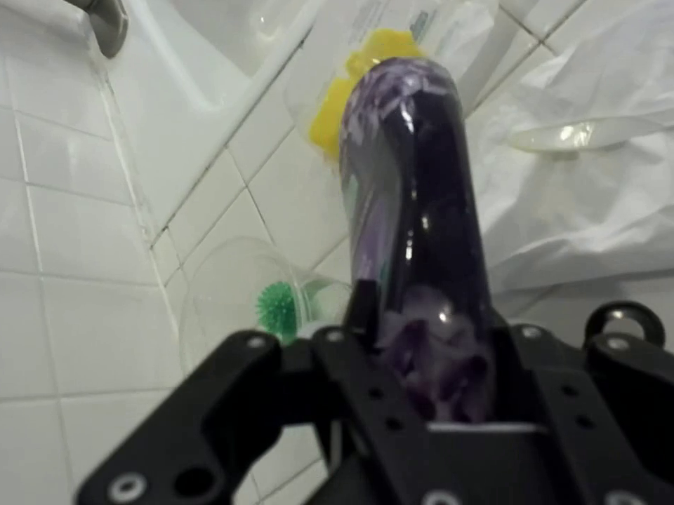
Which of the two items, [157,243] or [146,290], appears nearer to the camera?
[146,290]

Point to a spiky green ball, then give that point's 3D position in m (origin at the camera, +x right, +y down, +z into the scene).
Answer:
[276,308], at (-0.040, 0.038, 0.343)

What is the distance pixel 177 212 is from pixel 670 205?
1.387 feet

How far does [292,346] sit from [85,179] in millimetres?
494

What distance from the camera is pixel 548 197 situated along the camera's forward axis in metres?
0.27

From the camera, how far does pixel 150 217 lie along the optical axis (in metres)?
0.55

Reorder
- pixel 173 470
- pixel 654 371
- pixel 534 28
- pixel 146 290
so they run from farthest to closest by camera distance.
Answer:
pixel 146 290 > pixel 534 28 > pixel 654 371 > pixel 173 470

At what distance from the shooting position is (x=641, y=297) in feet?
0.78

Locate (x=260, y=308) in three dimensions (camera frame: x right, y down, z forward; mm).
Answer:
(-55, 40, 361)

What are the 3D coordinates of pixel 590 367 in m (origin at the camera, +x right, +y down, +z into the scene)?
(0.059, 0.027, 0.122)

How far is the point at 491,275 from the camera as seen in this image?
27.0 centimetres

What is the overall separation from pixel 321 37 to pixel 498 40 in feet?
0.46

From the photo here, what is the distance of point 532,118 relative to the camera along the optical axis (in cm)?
27.1

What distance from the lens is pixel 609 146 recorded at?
0.25 meters

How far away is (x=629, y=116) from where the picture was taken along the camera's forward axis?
0.25m

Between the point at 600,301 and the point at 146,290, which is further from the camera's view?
the point at 146,290

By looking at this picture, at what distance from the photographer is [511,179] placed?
0.898 feet

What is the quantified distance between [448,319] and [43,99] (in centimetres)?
61.1
